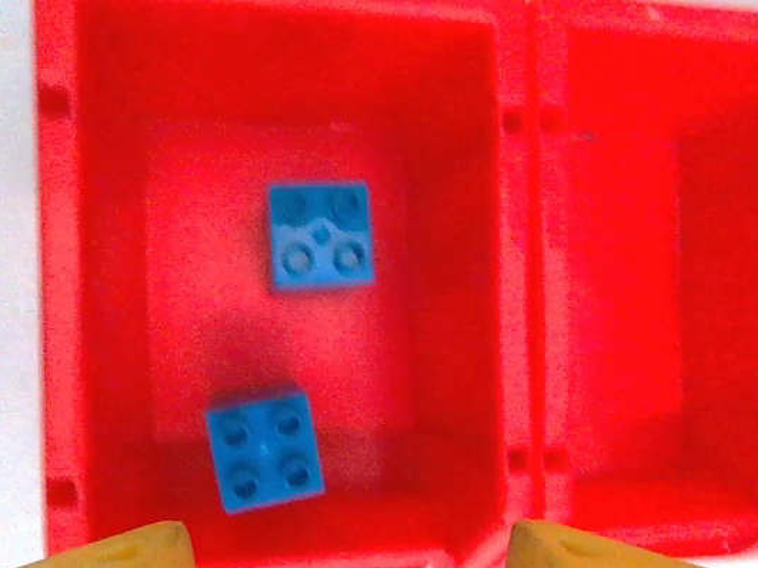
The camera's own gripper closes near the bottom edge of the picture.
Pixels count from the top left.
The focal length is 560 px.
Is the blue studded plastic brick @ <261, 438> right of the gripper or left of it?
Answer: left
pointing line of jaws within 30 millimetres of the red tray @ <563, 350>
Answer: no
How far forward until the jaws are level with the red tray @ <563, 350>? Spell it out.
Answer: sixty-three millimetres
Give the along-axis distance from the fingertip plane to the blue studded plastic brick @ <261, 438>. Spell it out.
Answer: seventy-four millimetres
